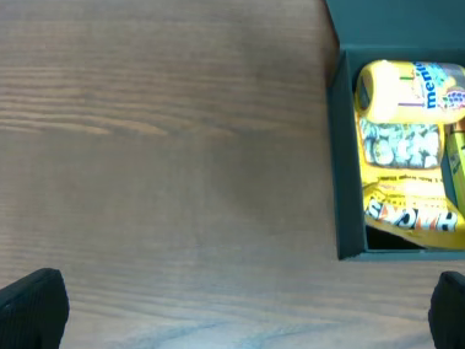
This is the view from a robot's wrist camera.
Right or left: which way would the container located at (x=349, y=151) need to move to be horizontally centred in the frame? left
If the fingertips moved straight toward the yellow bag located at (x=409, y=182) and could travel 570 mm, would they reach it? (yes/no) yes
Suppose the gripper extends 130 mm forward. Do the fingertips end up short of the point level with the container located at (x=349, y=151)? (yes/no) yes
